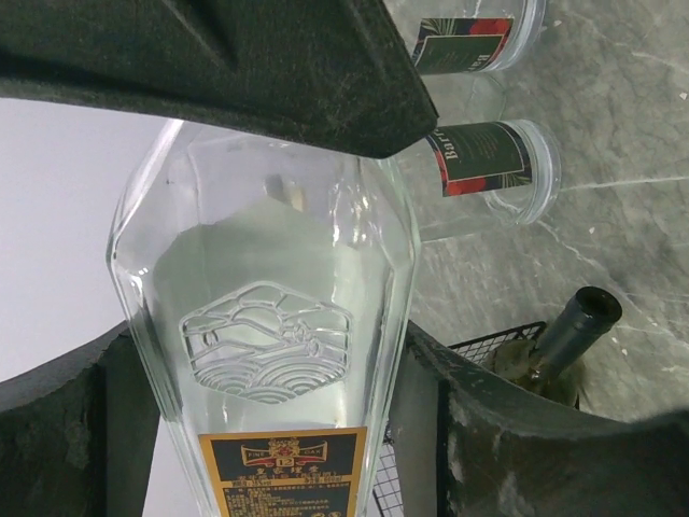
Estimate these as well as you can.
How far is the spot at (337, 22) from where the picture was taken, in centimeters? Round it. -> 7
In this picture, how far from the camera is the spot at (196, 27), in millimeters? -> 65
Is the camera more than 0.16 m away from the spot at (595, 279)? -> Yes
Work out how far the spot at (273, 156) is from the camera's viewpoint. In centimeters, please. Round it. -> 9
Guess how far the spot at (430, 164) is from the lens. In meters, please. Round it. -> 0.35
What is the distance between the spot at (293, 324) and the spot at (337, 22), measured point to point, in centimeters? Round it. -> 6
